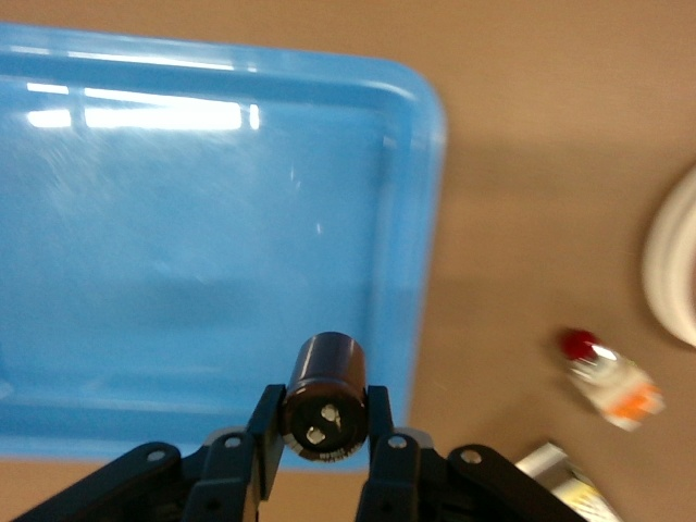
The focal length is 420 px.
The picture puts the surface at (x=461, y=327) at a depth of 30.0cm.
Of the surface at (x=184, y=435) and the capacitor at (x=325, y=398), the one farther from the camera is the surface at (x=184, y=435).
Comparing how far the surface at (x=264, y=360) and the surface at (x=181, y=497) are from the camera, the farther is the surface at (x=264, y=360).
